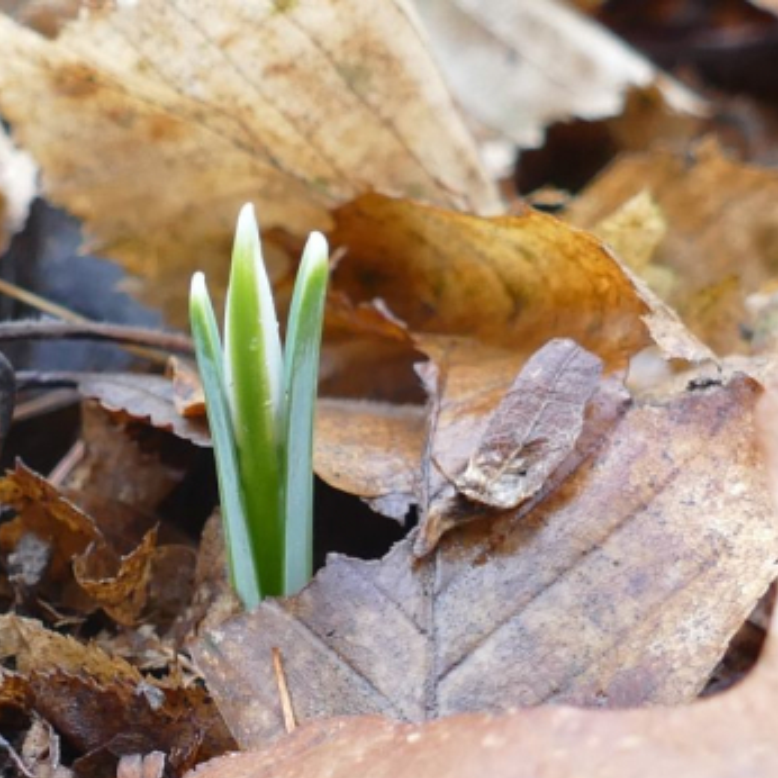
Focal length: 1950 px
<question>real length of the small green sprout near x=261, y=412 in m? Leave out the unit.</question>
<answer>0.042</answer>
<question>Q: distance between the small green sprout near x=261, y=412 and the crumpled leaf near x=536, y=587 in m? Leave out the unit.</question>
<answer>0.034</answer>
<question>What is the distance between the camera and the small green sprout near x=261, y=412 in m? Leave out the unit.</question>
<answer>0.208</answer>
